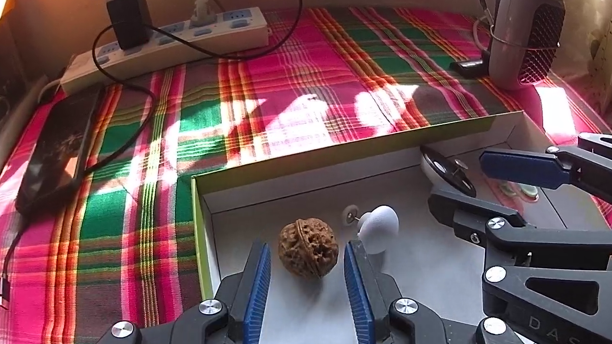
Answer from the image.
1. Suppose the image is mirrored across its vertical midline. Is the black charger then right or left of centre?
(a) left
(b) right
b
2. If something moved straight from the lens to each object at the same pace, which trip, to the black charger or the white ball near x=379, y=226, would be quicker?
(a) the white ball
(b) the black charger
a
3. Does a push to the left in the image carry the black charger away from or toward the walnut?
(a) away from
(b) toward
a
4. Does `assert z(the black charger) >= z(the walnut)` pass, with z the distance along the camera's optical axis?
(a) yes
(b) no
a
